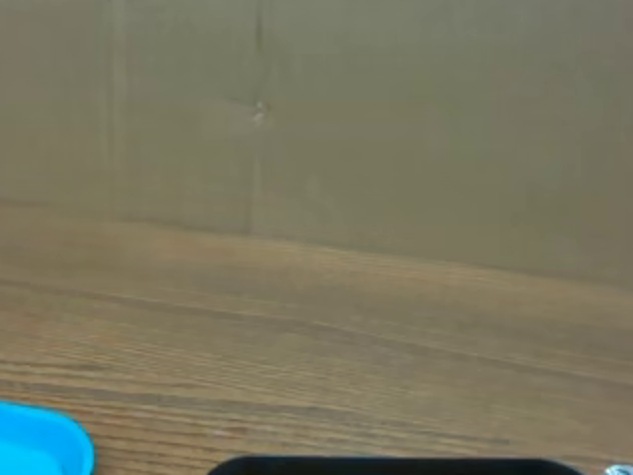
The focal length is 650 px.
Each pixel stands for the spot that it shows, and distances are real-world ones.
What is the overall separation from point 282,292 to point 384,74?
0.212 m

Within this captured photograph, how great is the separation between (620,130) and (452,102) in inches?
5.57

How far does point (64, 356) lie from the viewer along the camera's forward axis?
0.430m

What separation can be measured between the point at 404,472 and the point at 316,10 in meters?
0.414

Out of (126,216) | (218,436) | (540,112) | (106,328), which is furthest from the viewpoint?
(126,216)

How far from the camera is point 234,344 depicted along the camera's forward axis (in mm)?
461

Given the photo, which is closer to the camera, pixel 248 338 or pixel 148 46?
pixel 248 338

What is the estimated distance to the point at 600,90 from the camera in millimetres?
557

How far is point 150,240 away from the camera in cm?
61.8

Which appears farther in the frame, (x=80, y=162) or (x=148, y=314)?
(x=80, y=162)

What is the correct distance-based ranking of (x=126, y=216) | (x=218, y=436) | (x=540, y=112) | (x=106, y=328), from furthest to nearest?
(x=126, y=216) → (x=540, y=112) → (x=106, y=328) → (x=218, y=436)

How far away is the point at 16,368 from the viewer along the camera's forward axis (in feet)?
1.355

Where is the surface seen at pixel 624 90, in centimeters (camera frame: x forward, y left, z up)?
(55.4, -25.4, 12.1)

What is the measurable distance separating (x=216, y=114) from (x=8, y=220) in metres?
0.238

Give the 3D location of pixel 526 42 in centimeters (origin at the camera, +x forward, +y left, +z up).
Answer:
(55.4, -17.3, 16.1)

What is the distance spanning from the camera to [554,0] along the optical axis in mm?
540

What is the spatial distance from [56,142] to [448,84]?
390 millimetres

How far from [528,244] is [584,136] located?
0.348 feet

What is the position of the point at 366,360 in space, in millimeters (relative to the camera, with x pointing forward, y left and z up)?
(459, -35, -87)

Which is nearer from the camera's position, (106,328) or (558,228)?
(106,328)

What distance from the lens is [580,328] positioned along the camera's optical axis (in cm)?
52.6

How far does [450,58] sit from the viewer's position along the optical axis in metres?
0.568

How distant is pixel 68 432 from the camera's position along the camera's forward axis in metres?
0.336
